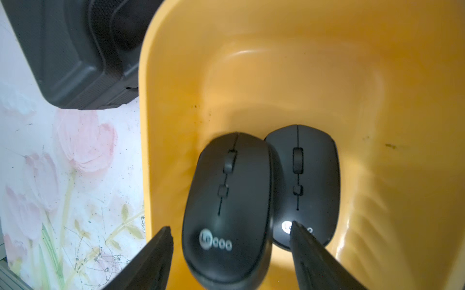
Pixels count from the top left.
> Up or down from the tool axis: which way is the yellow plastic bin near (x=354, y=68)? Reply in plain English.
It's up in the gripper's frame.
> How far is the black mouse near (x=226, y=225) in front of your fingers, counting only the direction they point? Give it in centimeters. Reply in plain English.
Looks like 0.5 centimetres.
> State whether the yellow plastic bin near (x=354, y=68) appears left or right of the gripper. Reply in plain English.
Right, as far as I can tell.
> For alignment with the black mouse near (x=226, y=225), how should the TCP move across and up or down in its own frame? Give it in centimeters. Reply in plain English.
I'd say 0.3 centimetres left and 0.2 centimetres up.
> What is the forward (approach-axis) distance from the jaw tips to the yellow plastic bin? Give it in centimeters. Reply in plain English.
I'd say 6.1 centimetres.
